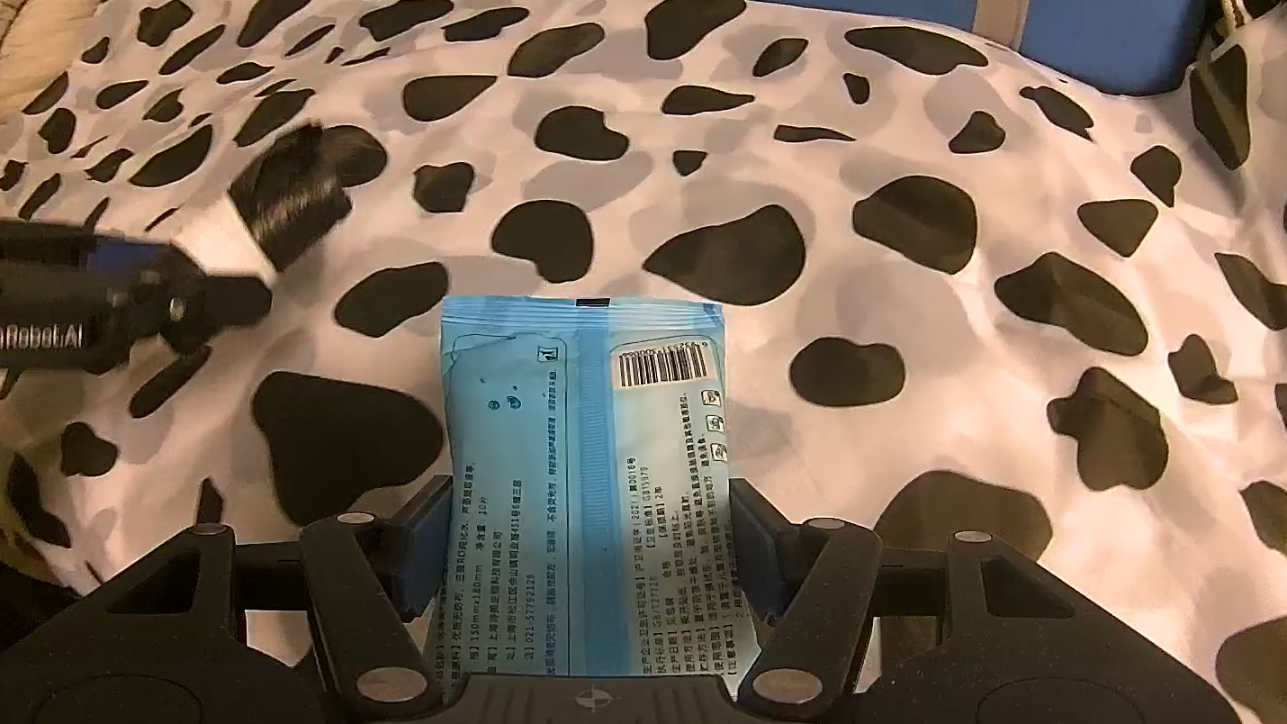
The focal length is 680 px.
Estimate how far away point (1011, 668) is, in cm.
5.4
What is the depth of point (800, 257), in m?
0.325
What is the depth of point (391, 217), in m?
0.383
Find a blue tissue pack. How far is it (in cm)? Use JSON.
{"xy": [589, 556], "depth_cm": 12.6}
